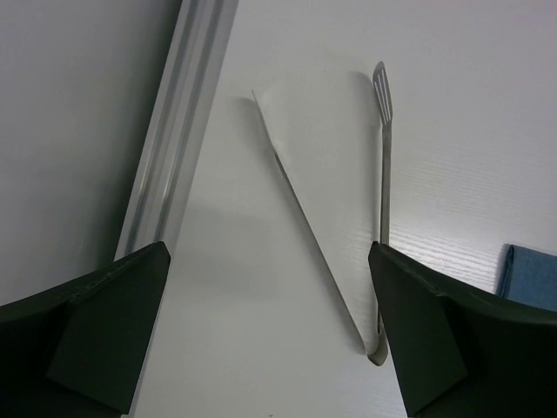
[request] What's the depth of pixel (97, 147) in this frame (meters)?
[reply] 0.335 m
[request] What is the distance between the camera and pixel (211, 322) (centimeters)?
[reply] 32.5 cm
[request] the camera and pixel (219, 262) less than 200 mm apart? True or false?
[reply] False
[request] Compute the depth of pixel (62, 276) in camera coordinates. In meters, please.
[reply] 0.333 m
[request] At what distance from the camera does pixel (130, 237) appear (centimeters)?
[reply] 33.7 cm
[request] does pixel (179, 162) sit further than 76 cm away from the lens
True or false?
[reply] False
